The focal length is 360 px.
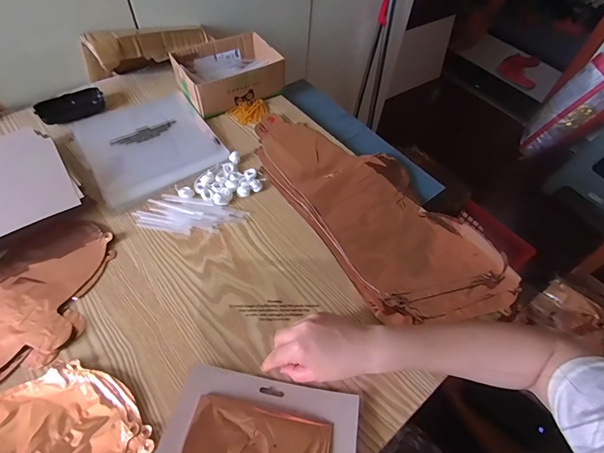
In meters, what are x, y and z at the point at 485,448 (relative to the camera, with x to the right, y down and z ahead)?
(0.360, 0.436, 0.695)

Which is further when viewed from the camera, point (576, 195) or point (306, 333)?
point (576, 195)

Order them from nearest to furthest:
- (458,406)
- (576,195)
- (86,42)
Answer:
1. (86,42)
2. (458,406)
3. (576,195)

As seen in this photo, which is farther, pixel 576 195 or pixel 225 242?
pixel 576 195

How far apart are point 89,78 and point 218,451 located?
2.360 feet

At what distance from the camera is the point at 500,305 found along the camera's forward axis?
490 mm

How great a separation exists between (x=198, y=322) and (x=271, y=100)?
0.477m

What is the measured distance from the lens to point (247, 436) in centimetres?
35.8

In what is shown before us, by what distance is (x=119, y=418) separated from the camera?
37.8 cm

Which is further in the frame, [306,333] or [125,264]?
[125,264]

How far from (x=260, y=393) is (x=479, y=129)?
199.7 centimetres

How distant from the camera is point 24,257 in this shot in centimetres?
48.4

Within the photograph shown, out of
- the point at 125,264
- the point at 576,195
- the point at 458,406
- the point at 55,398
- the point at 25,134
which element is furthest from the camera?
the point at 576,195

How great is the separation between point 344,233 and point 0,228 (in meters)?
0.463

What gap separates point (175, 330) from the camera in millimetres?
442

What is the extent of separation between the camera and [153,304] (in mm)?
458

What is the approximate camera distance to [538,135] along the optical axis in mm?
1847

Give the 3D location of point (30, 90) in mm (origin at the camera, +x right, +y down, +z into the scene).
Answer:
(-502, -252, 657)

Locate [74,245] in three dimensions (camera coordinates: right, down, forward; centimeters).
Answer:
(-31.7, 2.7, 49.5)

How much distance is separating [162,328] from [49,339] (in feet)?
0.412

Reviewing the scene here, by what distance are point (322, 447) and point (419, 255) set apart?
28.8 centimetres

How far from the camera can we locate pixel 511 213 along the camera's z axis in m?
1.485

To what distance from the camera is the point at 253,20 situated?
873 millimetres
